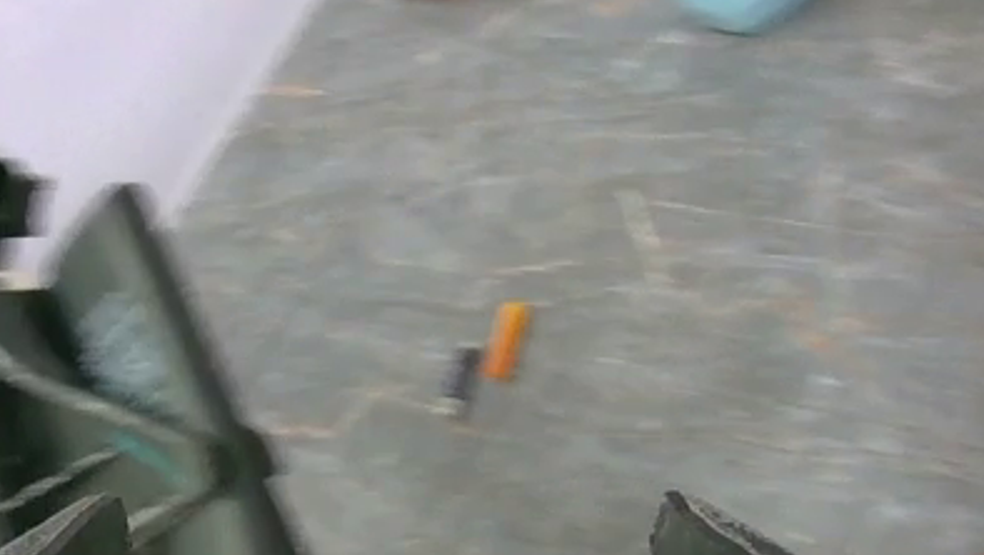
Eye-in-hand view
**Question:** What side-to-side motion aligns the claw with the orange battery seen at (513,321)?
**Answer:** right: 2.5 inches

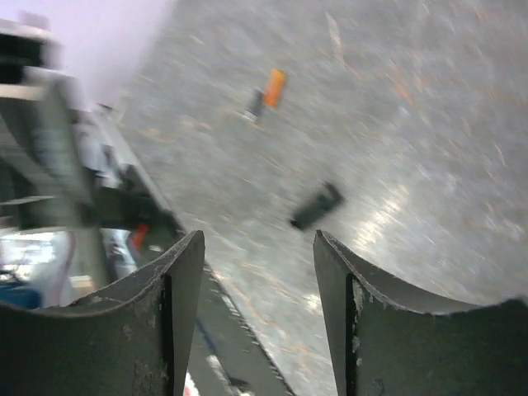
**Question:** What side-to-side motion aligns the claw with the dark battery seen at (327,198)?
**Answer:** right: 2.8 inches

